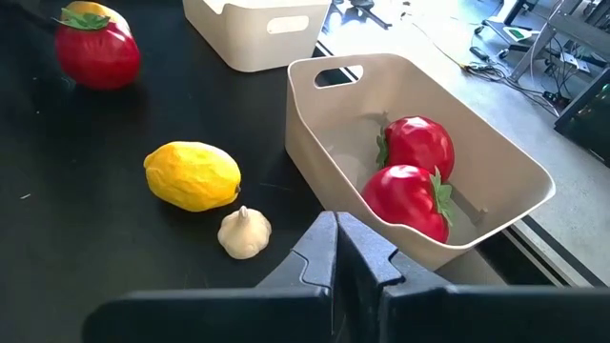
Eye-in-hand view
> Edge to edge, how wide is the garlic bulb (millimetres)? Answer in JSON.
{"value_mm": 34}
> Edge to edge, how wide is the lemon near (193, 175) (millimetres)? Answer in JSON.
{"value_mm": 65}
> What distance is the tomato near (405, 195) from the camera at (millimetres)? Answer in JSON.
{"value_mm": 205}
> the depth at the lemon near (193, 175) (millimetres)? Answer in JSON.
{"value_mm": 208}
